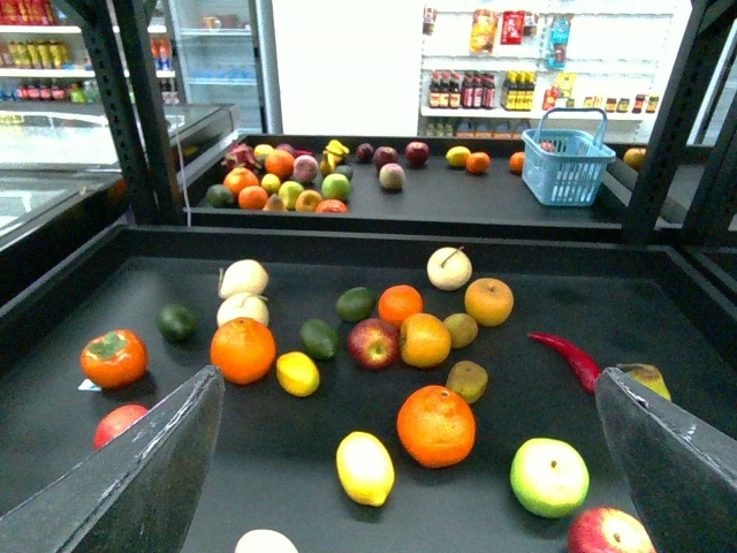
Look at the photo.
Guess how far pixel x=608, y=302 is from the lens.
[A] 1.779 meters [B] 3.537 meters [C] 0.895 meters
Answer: [C]
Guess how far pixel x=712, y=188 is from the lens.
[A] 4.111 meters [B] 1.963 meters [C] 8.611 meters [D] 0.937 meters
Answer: [D]
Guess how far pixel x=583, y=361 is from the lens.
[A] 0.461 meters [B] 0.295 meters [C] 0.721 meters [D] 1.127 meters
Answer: [C]
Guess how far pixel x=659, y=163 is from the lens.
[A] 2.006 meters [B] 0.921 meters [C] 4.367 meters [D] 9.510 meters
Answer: [B]
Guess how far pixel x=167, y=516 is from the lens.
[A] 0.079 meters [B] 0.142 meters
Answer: [A]
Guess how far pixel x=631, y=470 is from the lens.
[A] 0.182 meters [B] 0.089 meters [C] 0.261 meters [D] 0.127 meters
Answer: [B]
